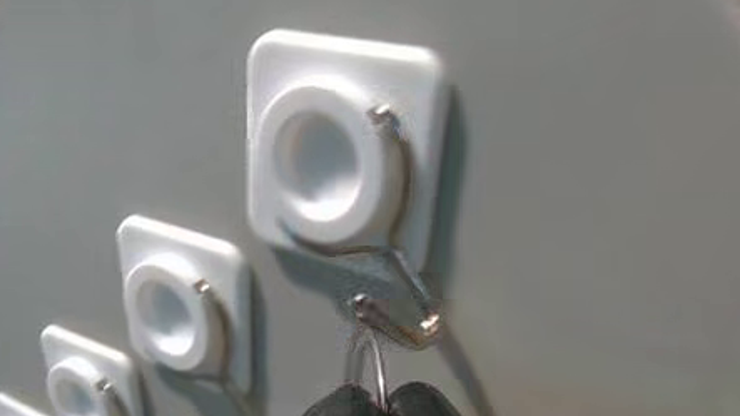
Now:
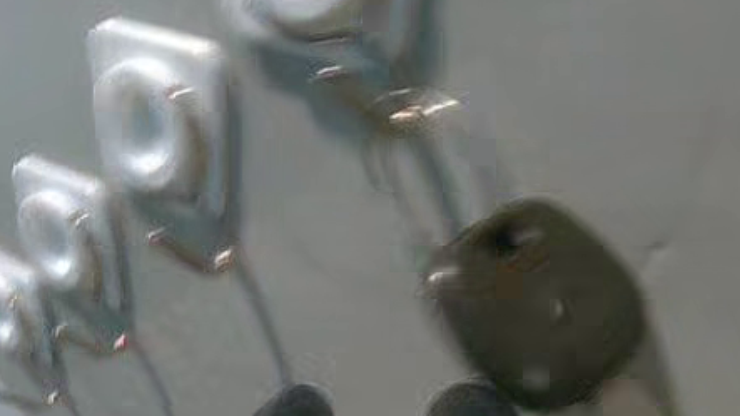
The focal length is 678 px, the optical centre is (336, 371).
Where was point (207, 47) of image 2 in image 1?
[231, 250]
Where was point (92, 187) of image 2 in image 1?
[120, 360]
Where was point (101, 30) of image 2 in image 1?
[131, 227]
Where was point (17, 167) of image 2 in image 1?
[46, 332]
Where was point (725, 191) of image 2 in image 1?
out of view
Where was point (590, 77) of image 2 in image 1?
[610, 306]
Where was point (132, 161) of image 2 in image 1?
[160, 343]
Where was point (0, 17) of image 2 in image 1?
[29, 204]
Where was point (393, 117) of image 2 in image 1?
[417, 323]
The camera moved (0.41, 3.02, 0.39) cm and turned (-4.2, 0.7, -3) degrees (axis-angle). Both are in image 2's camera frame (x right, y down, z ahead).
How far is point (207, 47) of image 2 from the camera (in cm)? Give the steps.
Same point in image 1: (231, 250)
Lens distortion: small
With the camera's turn undone = (231, 250) rotated by (4.2, -0.7, 3) degrees = (229, 192)
Disparity in y = 192 - 47 = 145 px
Pixels from centre = 192 - 371 = -179 px
Depth = (focal length * move down - pixels from centre * move ahead) / disparity = (678 * 3.02 - (-179) * 0.39) / 145 = (2047.56 - (-69.81)) / 145 = 2117.37 / 145 = 14.6 cm
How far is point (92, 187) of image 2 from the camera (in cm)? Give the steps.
Same point in image 1: (120, 360)
Lens distortion: small
With the camera's turn undone = (120, 360) rotated by (4.2, -0.7, 3) degrees = (112, 298)
Disparity in y = 298 - 187 = 111 px
Pixels from centre = 298 - 371 = -73 px
Depth = (focal length * move down - pixels from centre * move ahead) / disparity = (678 * 3.02 - (-73) * 0.39) / 111 = (2047.56 - (-28.47)) / 111 = 2076.03 / 111 = 18.7 cm
